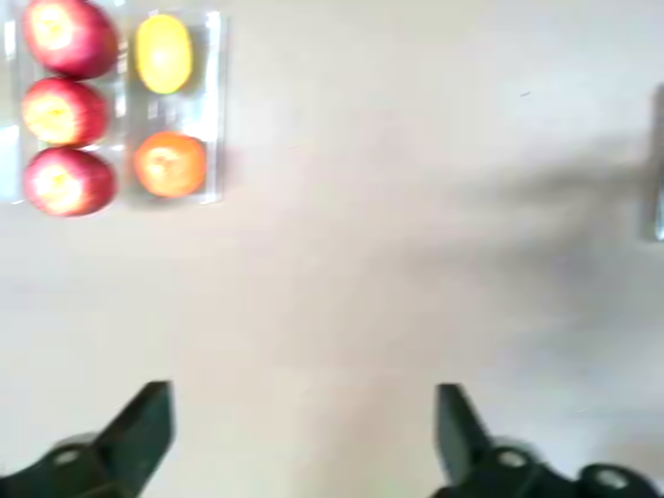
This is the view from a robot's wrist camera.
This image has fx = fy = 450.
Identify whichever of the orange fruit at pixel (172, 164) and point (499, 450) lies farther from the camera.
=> orange fruit at pixel (172, 164)
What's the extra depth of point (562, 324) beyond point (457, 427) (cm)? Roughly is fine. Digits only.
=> 50
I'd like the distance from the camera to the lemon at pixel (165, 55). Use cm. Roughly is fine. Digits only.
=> 48
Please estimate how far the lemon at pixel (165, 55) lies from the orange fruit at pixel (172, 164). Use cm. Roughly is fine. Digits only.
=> 12
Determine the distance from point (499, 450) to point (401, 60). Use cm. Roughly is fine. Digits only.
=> 53
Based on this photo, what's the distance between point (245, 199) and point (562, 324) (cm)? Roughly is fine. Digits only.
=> 46
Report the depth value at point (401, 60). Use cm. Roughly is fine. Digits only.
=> 55
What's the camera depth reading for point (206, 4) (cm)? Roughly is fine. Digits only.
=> 54
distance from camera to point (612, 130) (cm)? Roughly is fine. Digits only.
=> 56
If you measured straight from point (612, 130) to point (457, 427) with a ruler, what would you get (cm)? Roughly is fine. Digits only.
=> 58
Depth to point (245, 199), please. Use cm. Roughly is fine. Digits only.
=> 59
